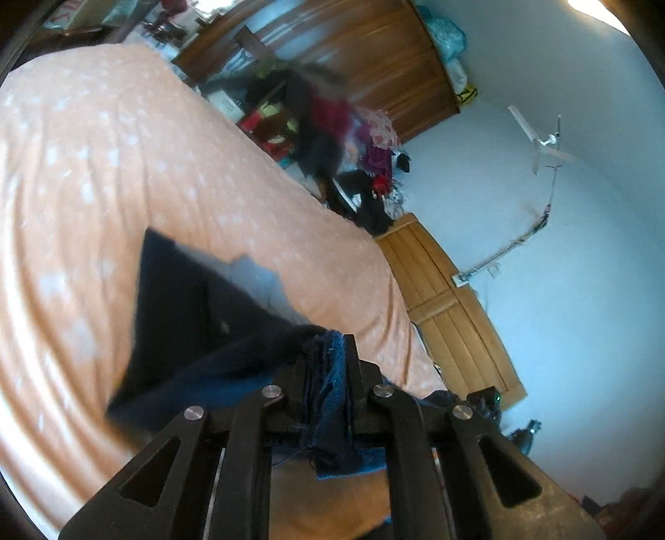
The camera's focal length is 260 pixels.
Question: Point to a brown wardrobe, then give the depth in meters. Not visible? Then just say "N/A".
Answer: (x=373, y=62), 1.573 meters

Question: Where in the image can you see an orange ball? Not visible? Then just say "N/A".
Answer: N/A

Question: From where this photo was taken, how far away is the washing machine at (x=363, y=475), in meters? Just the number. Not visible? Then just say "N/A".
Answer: N/A

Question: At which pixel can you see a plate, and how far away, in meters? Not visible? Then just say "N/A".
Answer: N/A

